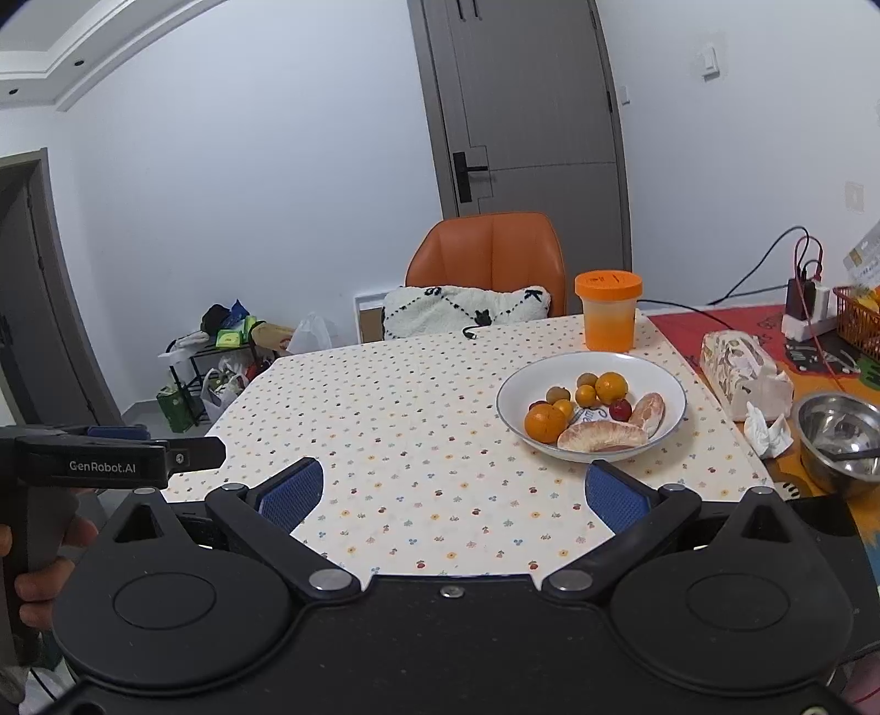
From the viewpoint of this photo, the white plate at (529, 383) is 48.5 cm away.
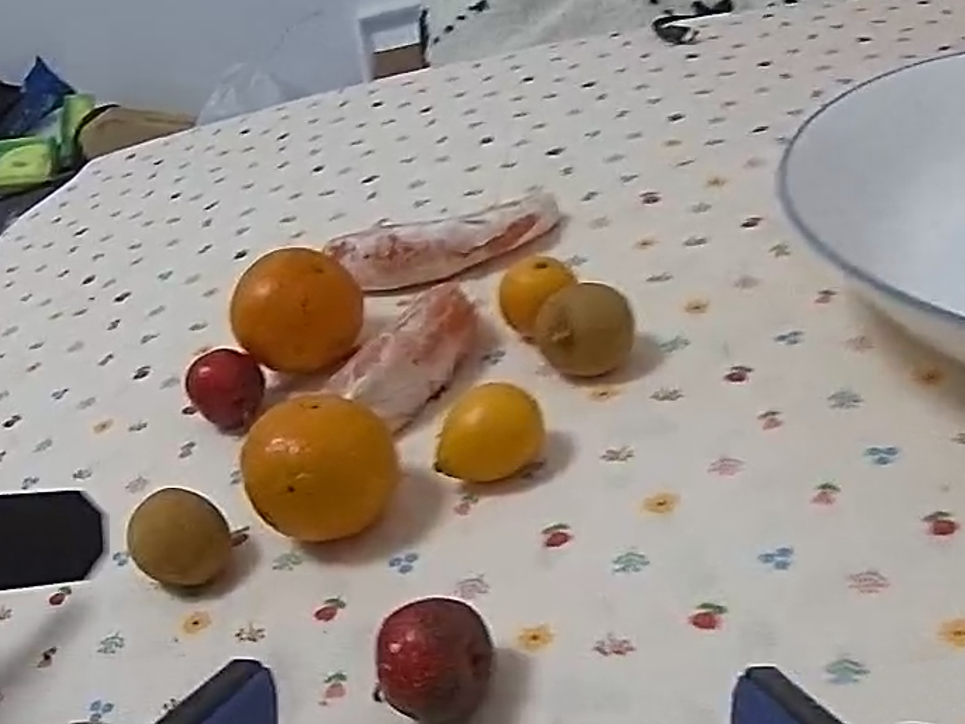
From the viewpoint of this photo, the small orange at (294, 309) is 31.7 cm away.
